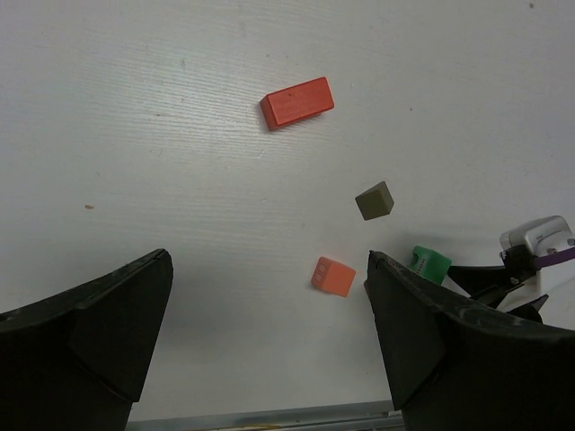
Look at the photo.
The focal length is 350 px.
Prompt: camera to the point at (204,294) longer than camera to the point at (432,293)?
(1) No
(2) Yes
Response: 2

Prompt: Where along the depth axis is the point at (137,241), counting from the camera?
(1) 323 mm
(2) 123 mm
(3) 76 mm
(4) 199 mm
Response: 1

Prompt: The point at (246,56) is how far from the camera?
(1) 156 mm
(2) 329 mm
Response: 2

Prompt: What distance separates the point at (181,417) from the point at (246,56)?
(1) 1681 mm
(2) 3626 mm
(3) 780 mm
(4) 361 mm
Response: 4

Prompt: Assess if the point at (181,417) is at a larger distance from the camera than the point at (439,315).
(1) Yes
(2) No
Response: 1

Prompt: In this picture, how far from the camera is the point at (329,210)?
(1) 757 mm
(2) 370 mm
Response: 2

